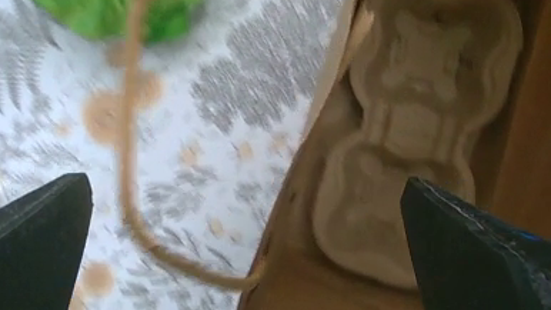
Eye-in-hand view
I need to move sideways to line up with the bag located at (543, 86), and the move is 17.6 cm to the right.
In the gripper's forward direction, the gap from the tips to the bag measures 15.0 cm.
